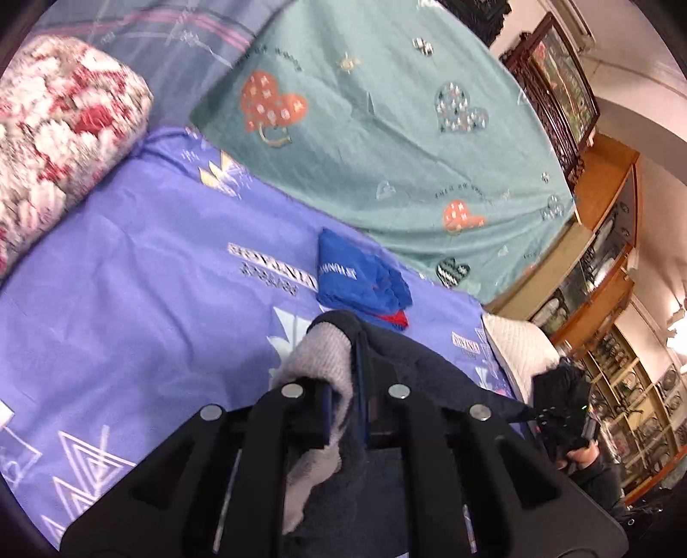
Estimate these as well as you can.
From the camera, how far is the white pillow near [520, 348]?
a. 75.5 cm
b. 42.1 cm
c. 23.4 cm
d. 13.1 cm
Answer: a
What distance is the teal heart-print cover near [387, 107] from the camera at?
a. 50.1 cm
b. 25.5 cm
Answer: a
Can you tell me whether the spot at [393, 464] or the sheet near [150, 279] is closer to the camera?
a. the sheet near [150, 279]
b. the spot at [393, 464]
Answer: b
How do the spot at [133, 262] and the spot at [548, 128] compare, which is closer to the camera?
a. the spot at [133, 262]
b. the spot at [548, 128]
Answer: a
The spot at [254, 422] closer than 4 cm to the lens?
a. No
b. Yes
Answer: a
